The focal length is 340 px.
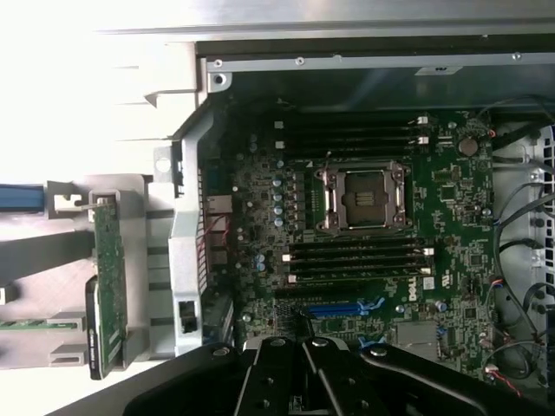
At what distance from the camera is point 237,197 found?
0.357m

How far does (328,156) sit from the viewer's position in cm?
35.9

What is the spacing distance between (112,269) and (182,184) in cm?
15.2

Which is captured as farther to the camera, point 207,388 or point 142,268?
point 142,268

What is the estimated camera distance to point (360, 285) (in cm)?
36.4

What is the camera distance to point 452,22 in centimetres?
37.3

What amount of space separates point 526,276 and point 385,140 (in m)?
0.227

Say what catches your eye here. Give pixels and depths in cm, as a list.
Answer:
- empty processor socket (363,198): 36.0 cm
- gpu (109,287): 31.2 cm

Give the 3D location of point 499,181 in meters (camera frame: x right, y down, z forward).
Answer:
(0.248, -0.034, 0.377)

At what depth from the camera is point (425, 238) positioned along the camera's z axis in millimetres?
362

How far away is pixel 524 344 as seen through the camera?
0.357 m

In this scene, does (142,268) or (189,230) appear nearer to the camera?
(189,230)

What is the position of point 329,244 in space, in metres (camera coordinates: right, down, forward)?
(0.055, 0.035, 0.360)

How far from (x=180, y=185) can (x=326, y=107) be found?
7.51 inches

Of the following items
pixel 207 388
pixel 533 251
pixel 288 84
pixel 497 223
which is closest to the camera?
pixel 207 388

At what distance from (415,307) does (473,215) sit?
0.384ft

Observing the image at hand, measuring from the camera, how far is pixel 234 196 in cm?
35.7

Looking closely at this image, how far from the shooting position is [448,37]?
211 mm
